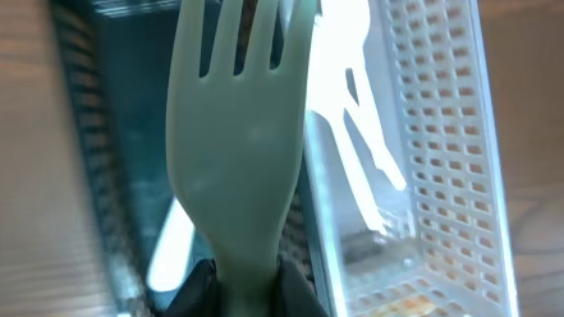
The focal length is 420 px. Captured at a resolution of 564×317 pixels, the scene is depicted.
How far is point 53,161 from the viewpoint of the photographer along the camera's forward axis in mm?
285

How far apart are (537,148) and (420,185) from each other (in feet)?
0.452

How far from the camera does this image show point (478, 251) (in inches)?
12.73

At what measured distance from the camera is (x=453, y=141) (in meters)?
0.315

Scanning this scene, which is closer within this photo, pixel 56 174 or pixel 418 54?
pixel 56 174

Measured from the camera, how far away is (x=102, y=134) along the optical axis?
0.934ft

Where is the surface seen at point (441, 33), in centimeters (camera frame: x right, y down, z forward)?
(11.0, -8.6, 29.4)

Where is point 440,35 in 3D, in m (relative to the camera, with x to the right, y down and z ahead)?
(0.109, -0.086, 0.295)

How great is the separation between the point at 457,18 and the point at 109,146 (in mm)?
251

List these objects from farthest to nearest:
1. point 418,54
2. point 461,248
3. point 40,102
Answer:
point 461,248 > point 418,54 > point 40,102

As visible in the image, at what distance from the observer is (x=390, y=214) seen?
0.370 metres

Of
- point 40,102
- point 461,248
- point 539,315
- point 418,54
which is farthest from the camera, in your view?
point 539,315

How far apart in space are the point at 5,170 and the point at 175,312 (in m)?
0.274

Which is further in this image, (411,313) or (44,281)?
(411,313)

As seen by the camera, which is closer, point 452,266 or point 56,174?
point 56,174

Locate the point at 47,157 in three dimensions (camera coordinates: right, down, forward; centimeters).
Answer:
(-16.8, 0.0, 28.3)

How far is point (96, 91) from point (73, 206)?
0.086 m

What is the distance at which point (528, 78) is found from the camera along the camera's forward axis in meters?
0.403

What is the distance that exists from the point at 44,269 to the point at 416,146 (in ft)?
0.998

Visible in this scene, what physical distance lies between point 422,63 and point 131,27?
216 millimetres

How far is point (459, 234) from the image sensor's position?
0.338 m

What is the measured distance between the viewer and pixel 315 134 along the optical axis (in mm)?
336

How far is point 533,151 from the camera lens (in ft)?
1.356
